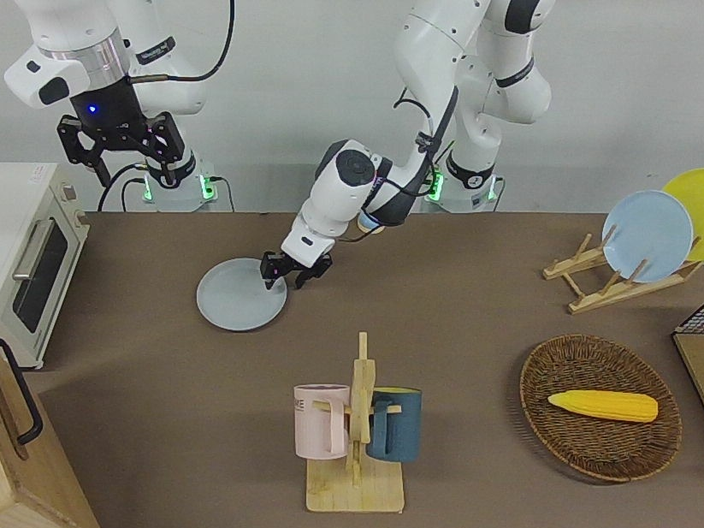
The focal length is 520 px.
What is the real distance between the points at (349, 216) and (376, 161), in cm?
12.0
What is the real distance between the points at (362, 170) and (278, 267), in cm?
28.9
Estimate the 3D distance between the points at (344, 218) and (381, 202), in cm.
8.5
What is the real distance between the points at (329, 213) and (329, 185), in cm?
5.1
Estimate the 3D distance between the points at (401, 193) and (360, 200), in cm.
9.6
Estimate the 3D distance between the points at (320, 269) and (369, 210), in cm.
18.3
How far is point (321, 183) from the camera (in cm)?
85.5
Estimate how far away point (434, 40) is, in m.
0.817
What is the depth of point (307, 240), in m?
0.911
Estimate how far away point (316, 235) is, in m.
0.915
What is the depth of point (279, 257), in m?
1.006
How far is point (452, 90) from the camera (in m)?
0.865
